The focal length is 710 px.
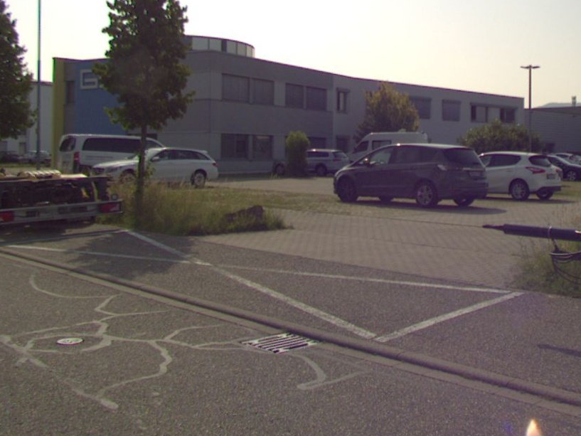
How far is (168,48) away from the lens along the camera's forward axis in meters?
15.1

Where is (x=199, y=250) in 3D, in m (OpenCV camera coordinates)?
(-1.34, 0.47, 11.23)

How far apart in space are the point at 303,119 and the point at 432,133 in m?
15.7

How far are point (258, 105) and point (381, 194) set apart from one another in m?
25.9

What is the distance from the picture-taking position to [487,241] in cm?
1133

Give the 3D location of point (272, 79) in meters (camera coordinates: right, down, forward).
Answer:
(-1.13, -8.41, 44.46)

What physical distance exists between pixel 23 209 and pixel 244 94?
97.9 ft

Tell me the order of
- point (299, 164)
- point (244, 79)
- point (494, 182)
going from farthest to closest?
point (244, 79)
point (299, 164)
point (494, 182)

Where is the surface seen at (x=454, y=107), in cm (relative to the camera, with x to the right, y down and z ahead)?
(1438, -938, 6048)

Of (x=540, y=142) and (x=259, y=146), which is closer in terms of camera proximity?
(x=540, y=142)

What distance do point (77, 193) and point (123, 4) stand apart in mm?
4006

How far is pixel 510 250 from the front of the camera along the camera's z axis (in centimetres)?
1020

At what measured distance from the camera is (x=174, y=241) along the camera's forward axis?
12.3m

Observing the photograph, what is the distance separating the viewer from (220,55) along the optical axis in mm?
40540

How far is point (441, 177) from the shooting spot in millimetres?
17487

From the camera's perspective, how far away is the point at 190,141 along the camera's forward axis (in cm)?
4085

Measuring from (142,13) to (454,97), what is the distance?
4881 centimetres

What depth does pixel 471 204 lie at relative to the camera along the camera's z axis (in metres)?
18.7

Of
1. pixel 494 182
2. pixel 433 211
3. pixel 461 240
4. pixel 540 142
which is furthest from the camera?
pixel 540 142

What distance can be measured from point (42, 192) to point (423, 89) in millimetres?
46617

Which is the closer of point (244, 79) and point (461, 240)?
point (461, 240)

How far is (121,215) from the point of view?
14373mm
